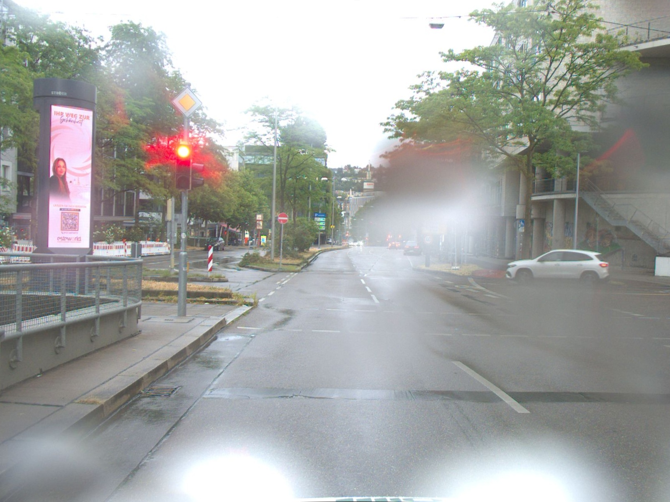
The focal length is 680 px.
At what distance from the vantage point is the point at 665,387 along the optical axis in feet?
25.2

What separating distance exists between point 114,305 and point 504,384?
5.13 m

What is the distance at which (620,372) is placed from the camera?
8.53 m

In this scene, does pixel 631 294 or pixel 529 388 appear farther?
pixel 631 294

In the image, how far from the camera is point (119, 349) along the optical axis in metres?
8.69

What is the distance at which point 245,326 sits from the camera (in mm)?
12406

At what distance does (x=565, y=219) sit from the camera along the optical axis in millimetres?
45780

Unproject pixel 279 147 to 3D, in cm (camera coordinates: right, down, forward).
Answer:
(-401, -714, 4883)

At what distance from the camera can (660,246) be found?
37.9m

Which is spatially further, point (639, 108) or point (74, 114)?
point (639, 108)

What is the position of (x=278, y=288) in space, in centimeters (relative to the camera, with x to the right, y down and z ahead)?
(-198, 124, 2373)

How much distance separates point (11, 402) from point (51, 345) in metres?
1.42

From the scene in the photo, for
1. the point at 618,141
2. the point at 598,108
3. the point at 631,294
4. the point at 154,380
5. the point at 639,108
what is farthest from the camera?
the point at 618,141

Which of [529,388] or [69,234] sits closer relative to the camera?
[529,388]

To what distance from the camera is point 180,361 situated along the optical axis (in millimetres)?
8866

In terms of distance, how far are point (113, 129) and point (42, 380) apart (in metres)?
53.6

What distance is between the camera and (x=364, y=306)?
17065mm

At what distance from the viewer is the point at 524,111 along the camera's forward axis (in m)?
29.6

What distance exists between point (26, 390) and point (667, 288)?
27.1 meters

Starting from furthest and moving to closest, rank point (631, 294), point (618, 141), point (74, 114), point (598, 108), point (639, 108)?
point (618, 141), point (639, 108), point (598, 108), point (631, 294), point (74, 114)

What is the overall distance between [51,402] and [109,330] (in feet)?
10.2

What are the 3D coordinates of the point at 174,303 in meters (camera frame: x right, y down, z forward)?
(-3.82, 1.20, 16.24)

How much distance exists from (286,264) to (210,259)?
1465cm
